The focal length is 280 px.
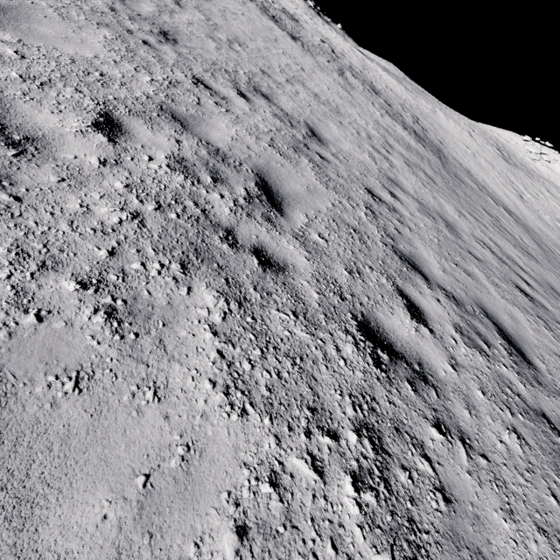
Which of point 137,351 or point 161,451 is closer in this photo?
point 161,451

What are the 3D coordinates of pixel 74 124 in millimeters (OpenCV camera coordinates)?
(-2080, -1574, 2838)

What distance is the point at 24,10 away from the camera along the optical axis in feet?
13.2

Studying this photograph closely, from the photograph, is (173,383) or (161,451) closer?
(161,451)

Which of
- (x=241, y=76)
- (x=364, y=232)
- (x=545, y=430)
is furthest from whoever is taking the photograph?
(x=241, y=76)

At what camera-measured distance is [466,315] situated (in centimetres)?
407

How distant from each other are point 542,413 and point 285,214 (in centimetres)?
380

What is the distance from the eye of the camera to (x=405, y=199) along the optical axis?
6.93m

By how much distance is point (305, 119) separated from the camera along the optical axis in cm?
751

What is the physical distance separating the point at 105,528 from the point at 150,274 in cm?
141

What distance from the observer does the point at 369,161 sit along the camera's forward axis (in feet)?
25.5

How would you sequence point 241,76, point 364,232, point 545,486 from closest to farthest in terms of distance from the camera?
point 545,486, point 364,232, point 241,76

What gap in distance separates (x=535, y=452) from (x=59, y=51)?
7.21 m

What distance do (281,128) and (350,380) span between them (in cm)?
553

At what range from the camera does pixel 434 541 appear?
168 cm

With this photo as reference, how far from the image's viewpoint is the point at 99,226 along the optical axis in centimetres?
212

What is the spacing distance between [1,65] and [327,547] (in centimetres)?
503

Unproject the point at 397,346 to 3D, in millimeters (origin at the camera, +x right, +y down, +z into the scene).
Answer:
(1190, 668, 2832)

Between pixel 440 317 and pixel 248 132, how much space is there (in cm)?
423

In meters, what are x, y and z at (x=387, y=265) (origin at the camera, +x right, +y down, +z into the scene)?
(1.51, -0.20, 3.95)

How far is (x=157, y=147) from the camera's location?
10.7 ft

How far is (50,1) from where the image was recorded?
4684 millimetres

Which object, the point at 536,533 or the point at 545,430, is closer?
the point at 536,533
